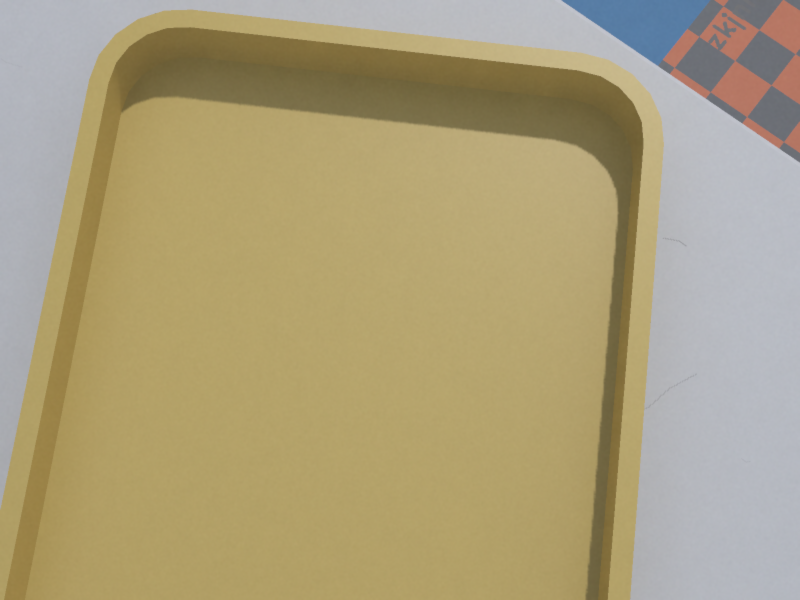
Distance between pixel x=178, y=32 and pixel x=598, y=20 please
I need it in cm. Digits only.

82.1

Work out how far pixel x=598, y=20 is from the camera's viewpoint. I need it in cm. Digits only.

110.7

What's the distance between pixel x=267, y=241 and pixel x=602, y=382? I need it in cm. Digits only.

8.6

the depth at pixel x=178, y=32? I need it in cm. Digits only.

33.1

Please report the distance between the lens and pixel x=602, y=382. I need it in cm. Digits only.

31.9

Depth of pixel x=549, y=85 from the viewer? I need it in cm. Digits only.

33.4

